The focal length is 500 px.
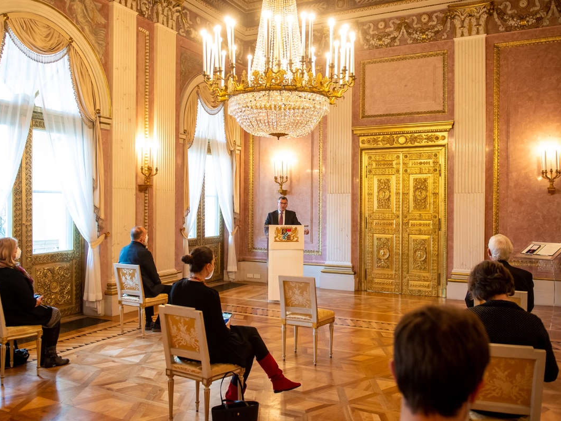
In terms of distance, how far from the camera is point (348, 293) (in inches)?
333

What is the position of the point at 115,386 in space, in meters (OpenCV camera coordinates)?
(-1.32, 1.41, 3.95)

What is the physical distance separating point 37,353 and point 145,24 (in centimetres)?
487

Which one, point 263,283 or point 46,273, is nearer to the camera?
point 46,273

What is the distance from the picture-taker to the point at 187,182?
797 centimetres

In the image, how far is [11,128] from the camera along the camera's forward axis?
17.0ft

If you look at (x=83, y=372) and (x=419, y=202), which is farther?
(x=419, y=202)

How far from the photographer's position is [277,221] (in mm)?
8150

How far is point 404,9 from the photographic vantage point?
8.36 meters

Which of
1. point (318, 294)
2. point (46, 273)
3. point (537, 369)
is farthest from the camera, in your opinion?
point (318, 294)

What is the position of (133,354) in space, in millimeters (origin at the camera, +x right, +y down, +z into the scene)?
(-1436, 1402, 4797)

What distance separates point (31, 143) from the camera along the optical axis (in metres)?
5.72

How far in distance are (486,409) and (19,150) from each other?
4.99 m

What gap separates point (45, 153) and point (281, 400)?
4146 mm

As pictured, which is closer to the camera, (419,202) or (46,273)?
(46,273)

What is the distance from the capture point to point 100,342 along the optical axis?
5152mm

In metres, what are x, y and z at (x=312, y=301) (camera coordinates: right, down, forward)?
(0.29, 0.83, 4.54)

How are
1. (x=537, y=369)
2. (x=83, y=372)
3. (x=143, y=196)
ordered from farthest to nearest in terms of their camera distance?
(x=143, y=196), (x=83, y=372), (x=537, y=369)

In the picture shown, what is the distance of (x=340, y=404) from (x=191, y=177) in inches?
212

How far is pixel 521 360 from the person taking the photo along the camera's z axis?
2.27m

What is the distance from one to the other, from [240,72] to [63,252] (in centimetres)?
503

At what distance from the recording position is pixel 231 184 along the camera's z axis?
9360 mm

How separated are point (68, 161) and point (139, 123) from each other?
4.40ft
